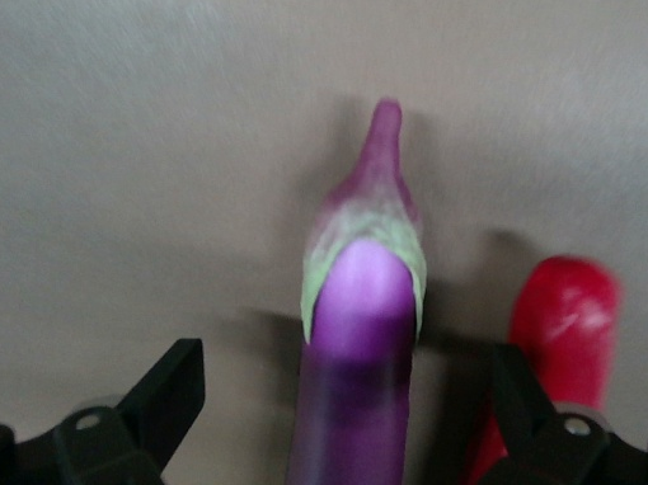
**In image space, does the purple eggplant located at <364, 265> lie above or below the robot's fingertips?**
above

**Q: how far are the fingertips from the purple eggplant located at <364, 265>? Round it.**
around 5 centimeters

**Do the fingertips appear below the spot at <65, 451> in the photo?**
no

